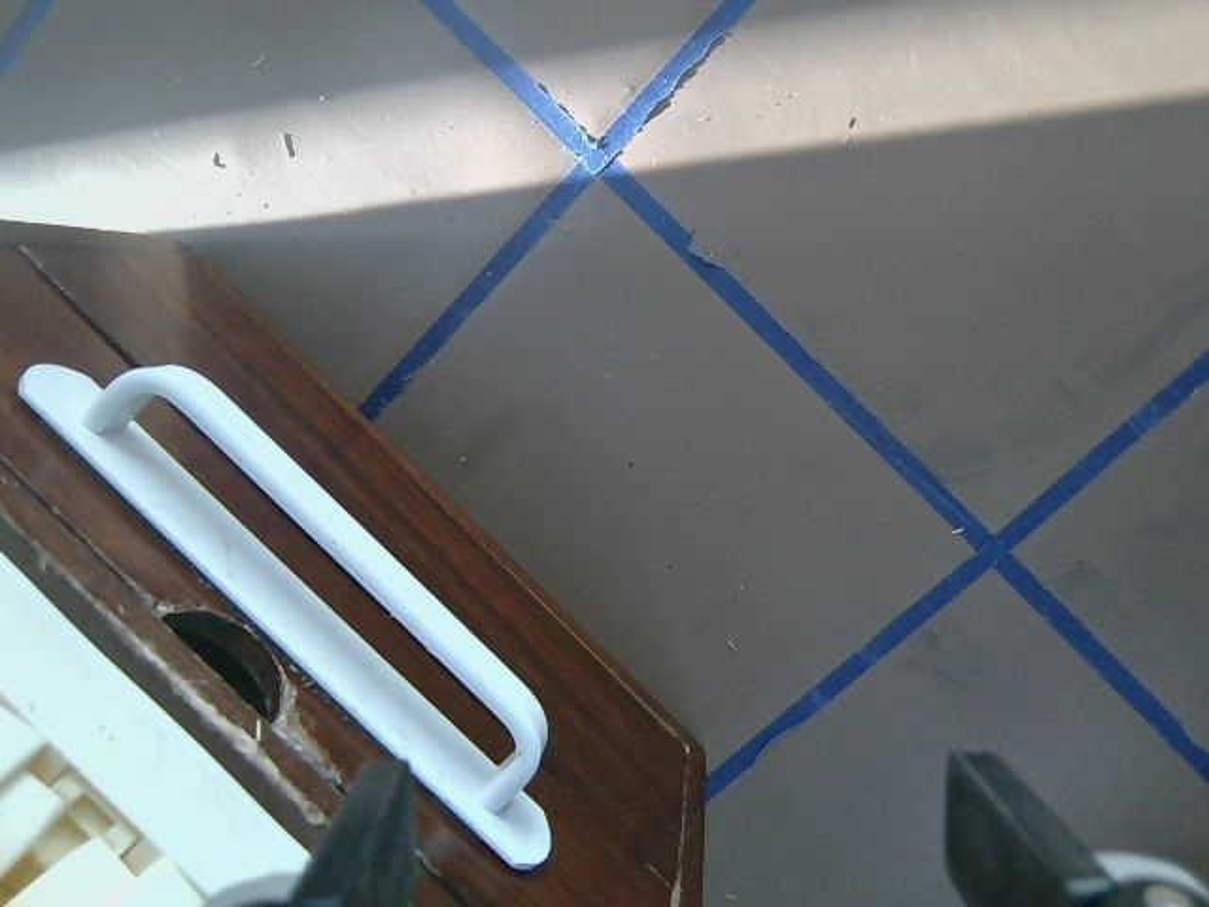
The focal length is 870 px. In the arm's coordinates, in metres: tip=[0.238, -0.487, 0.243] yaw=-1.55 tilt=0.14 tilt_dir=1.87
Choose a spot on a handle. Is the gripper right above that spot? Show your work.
Handle: at (95, 420)
Spot straight below the gripper: (710, 511)
Gap right in the image: about -0.171 m
Gap up in the image: about 0.059 m
Image right, in the arm's axes = (cos(yaw), sin(yaw)) = (cos(-1.55), sin(-1.55)) = (0.021, -1.000)
Image up, in the arm's axes = (-sin(yaw), cos(yaw)) = (1.000, 0.021)
Move = gap right * image right + gap up * image up = -0.171 * (0.021, -1.000) + 0.059 * (1.000, 0.021) = (0.055, 0.172) m
New position = tip + move = (0.238, -0.487) + (0.055, 0.172) = (0.293, -0.315) m
Distance to move = sqrt(0.055^2 + 0.172^2) = 0.181 m
Lined up (within 0.02 m)? 0.181 >= 0.02, so no
